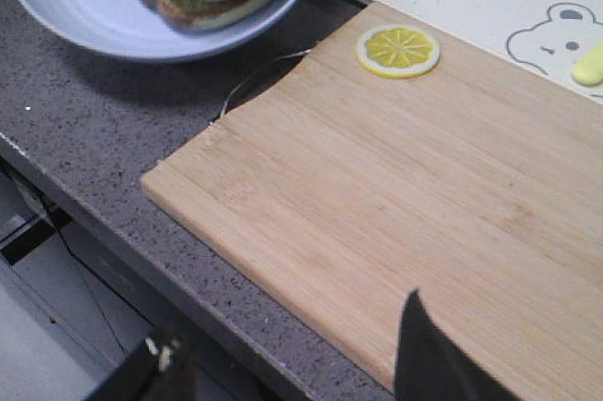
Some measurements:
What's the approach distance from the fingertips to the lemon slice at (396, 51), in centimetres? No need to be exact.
35
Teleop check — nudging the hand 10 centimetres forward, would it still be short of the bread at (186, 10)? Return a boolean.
True
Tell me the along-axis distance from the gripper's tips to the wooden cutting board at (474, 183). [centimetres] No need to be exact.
25
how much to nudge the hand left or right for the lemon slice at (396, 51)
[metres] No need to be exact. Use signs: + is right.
0.08
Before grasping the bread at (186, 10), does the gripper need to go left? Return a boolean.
True
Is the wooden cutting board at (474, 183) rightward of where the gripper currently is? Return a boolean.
True
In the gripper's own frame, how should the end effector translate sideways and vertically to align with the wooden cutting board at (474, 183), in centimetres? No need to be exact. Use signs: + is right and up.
[11, -5]
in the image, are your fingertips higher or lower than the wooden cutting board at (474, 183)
Lower
